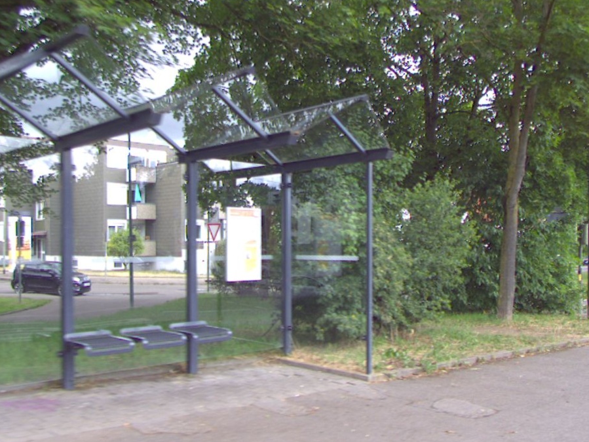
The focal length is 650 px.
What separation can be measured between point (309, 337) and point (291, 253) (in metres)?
2.01

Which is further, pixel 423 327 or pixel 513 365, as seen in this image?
pixel 423 327

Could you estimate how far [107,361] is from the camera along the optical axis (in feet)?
22.9

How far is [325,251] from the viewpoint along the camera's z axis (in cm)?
870

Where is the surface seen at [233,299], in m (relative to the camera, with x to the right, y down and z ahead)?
(-1.99, 2.44, 20.81)

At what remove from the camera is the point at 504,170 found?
15.6m

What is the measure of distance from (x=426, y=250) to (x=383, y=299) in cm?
93

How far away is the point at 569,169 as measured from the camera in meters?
16.2

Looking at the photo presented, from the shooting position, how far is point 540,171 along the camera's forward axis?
1596cm

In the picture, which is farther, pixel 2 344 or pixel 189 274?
pixel 2 344

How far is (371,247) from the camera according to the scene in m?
7.29

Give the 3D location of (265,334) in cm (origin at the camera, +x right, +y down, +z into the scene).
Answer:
(-48, 176, 1034)

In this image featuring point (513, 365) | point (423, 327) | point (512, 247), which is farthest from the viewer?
point (512, 247)

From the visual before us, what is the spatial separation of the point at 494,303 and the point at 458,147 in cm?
412

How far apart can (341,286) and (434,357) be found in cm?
142

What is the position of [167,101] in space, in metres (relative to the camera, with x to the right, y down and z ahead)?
(-1.05, -0.93, 5.30)

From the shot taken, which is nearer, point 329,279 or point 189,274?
point 189,274

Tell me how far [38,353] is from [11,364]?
920mm

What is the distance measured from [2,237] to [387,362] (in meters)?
41.3

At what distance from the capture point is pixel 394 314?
9768 millimetres

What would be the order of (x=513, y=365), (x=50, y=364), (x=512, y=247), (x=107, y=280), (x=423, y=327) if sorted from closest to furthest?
(x=50, y=364), (x=513, y=365), (x=423, y=327), (x=512, y=247), (x=107, y=280)

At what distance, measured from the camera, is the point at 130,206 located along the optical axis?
1960 inches

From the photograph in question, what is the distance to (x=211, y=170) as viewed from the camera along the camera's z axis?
81.3 feet
